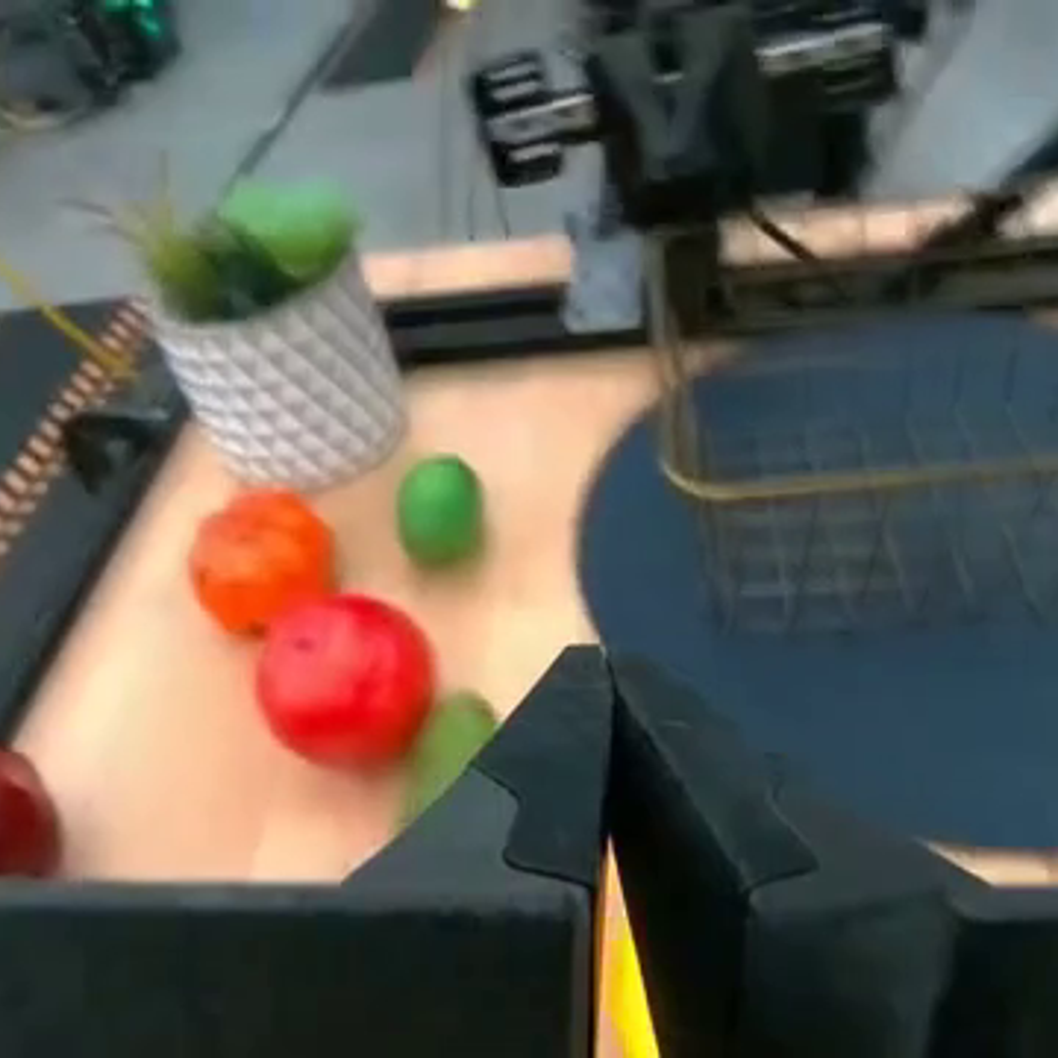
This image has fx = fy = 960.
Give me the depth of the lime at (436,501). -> 51.6cm
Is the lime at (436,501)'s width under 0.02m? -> No
